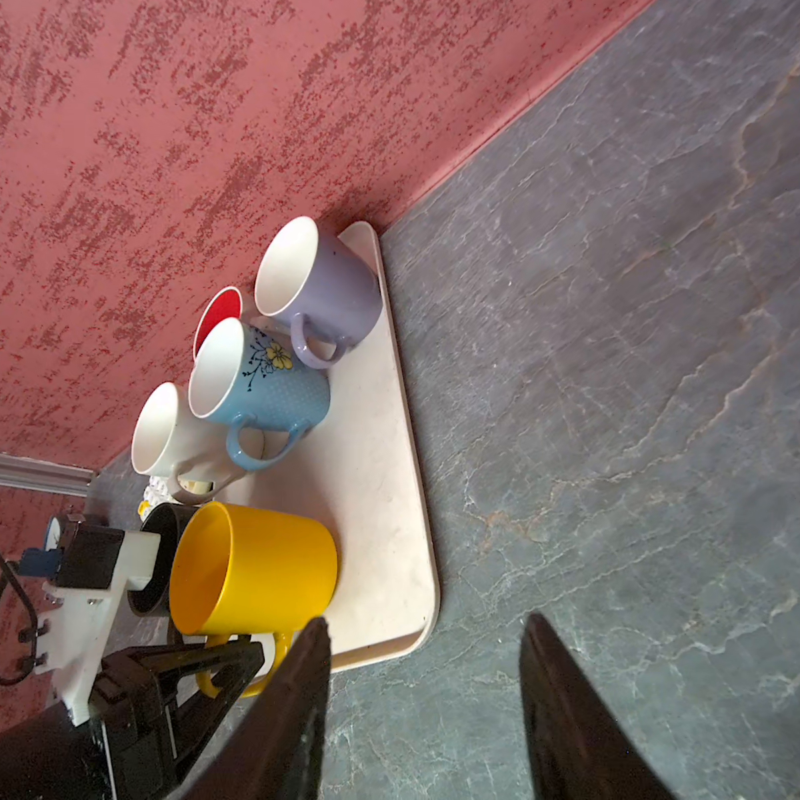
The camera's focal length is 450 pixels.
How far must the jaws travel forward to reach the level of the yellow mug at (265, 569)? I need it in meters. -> 0.159
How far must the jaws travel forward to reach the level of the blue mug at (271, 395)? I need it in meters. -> 0.269
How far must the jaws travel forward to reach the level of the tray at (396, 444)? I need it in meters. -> 0.244
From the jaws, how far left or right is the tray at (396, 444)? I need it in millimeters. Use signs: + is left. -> 14
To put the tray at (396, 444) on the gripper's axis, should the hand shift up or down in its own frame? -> down
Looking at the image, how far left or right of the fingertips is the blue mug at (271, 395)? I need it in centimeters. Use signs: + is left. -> 11.7
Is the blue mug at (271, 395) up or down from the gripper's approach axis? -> down
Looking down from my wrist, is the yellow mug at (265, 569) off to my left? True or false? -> true
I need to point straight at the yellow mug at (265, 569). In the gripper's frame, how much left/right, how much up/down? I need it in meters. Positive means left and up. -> (0.100, -0.151)
